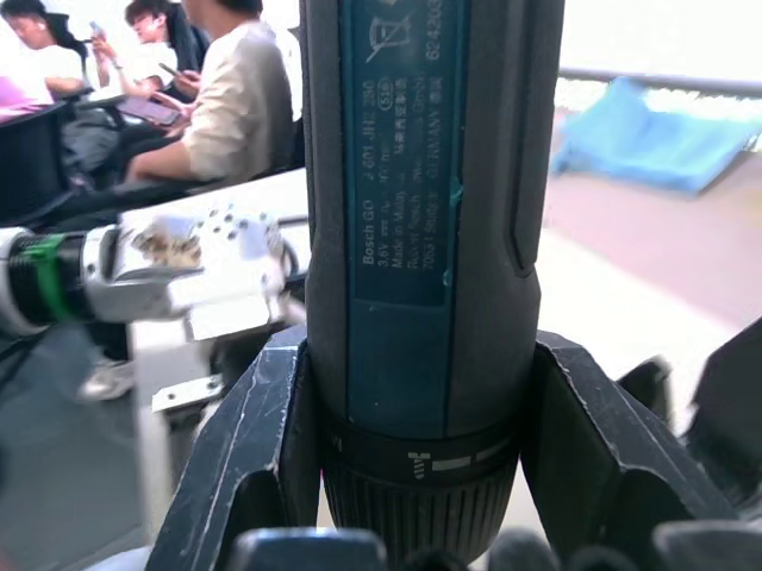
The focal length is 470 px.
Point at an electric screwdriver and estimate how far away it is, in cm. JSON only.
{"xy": [430, 112], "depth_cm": 5.7}
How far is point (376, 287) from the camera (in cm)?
6.3
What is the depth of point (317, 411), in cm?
7.8
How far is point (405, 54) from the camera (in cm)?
5.6
